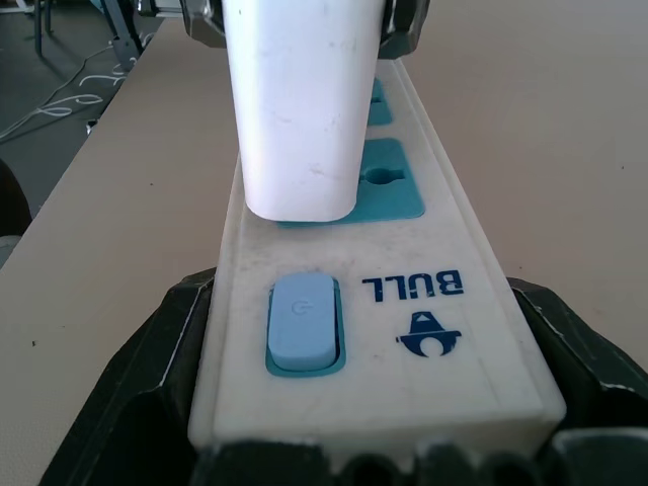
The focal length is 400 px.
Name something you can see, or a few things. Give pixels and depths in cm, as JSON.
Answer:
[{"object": "power strip", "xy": [406, 305], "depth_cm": 7.3}, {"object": "switch", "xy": [300, 322], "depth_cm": 6.7}, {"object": "charger", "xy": [300, 111], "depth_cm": 6.9}]

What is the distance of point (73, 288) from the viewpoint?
137 millimetres

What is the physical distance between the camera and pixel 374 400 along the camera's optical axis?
62 mm

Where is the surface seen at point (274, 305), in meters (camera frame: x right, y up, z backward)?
(-0.008, -0.011, -0.070)

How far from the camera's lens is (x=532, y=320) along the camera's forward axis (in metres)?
0.072

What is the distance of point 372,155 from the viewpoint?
10.2cm

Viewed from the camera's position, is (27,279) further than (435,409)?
Yes

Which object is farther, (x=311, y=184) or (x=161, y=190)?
(x=161, y=190)

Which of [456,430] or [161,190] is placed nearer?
[456,430]

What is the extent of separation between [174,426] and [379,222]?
0.055 metres

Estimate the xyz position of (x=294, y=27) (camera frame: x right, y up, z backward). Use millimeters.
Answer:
(-4, 33, -61)

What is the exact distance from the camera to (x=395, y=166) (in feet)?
0.326

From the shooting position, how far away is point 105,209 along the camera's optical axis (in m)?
0.167

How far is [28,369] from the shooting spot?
0.116 metres

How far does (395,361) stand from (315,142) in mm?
41

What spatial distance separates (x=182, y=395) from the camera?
0.204 feet

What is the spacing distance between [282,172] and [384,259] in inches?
1.03
